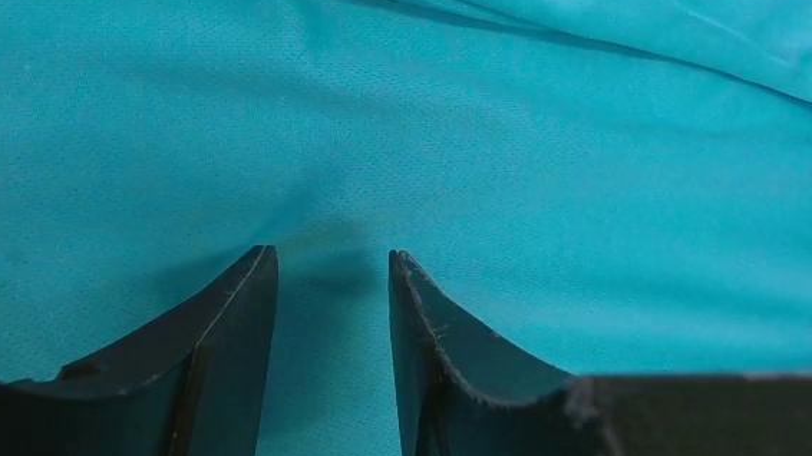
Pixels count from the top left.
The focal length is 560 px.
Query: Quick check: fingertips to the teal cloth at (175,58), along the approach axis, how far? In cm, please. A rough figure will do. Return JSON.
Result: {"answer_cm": 3}
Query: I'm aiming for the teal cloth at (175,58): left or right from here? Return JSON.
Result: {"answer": "left"}
